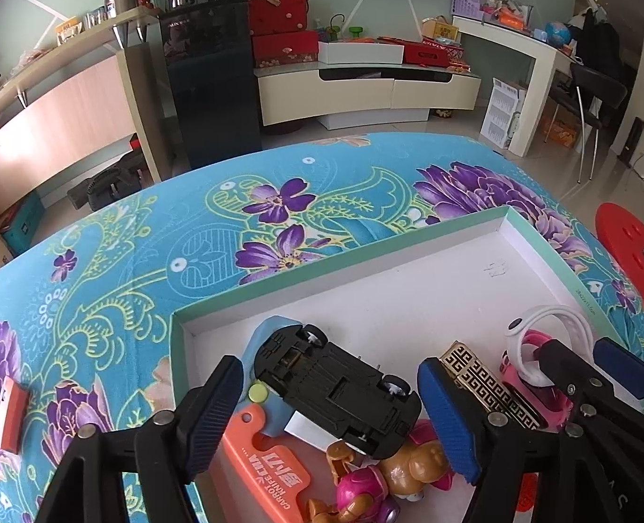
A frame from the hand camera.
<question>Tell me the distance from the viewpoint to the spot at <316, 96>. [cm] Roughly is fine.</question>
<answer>About 112 cm</answer>
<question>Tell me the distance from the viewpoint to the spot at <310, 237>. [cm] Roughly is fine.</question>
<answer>About 24 cm</answer>
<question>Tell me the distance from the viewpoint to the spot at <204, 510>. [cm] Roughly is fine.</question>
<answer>About 9 cm</answer>
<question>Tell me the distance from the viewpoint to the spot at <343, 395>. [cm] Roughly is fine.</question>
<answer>About 11 cm</answer>
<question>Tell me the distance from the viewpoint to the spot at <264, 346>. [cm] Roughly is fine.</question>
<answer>About 13 cm</answer>
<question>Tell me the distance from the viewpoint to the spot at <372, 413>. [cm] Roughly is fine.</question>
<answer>About 10 cm</answer>
